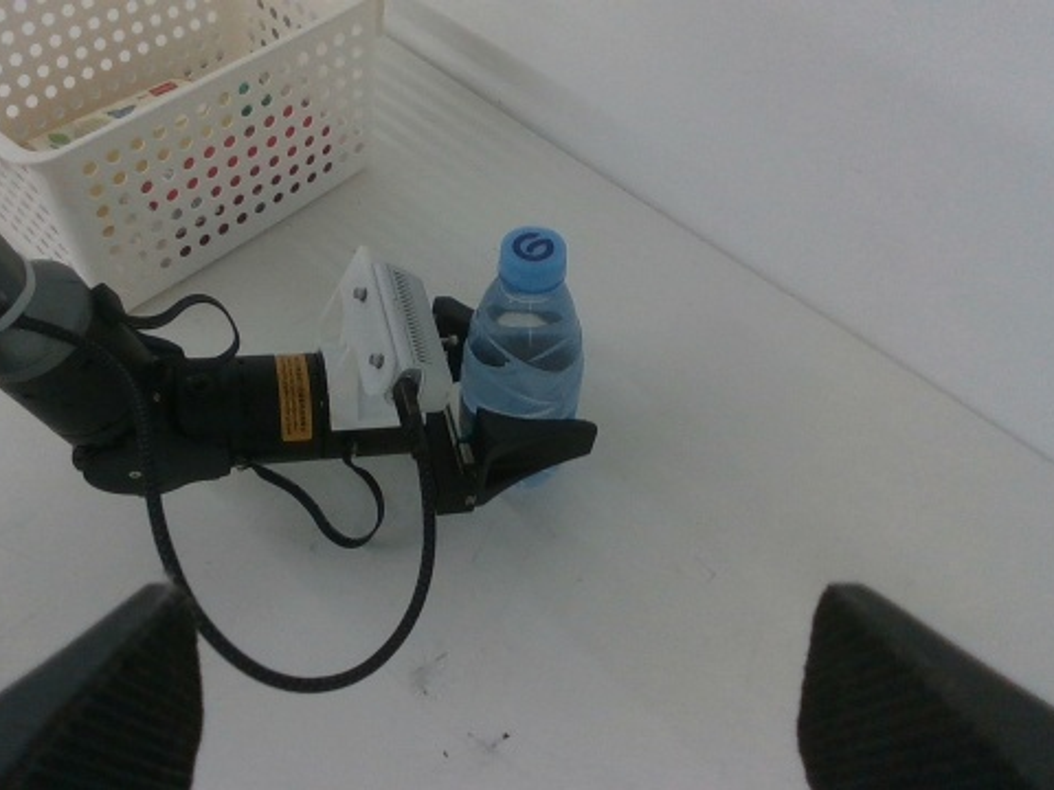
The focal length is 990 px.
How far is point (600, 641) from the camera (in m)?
0.525
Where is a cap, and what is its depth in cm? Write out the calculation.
Location: (534, 249)
Opposite edges: (532, 227), (532, 292)
Span in the image = 292 - 227 = 65 px
Real span ~ 3.1 cm
Distance = focal length * real span / span in the image = 990 * 3.1 / 65 = 47.2 cm
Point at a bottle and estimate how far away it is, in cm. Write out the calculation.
Location: (521, 374)
Opposite edges: (468, 332), (580, 332)
Span in the image = 580 - 468 = 112 px
Real span ~ 5.4 cm
Distance = focal length * real span / span in the image = 990 * 5.4 / 112 = 47.7 cm
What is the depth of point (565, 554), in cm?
55.4
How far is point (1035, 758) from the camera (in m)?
0.078
